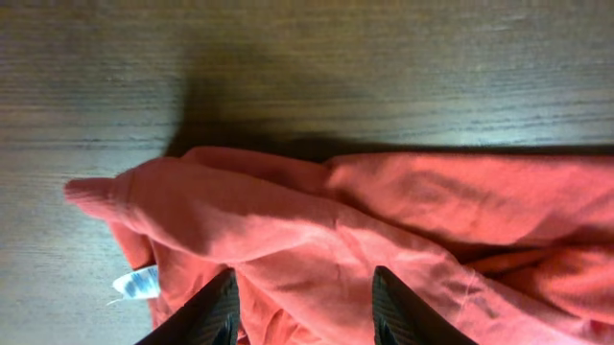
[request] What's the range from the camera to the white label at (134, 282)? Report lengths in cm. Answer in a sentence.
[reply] The white label at (134, 282) appears at a camera distance of 17.7 centimeters.
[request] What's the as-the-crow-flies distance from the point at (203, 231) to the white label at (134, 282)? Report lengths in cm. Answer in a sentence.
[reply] The actual distance between the point at (203, 231) and the white label at (134, 282) is close to 9.1 centimeters.
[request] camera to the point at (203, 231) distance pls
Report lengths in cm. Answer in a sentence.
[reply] The distance between the lens and the point at (203, 231) is 12.1 centimeters.
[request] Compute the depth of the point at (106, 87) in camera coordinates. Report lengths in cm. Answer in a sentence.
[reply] The point at (106, 87) lies at roughly 13.3 centimeters from the camera.
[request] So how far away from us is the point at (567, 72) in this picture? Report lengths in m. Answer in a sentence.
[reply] The point at (567, 72) is at a depth of 0.125 meters.
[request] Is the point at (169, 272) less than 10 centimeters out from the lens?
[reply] no
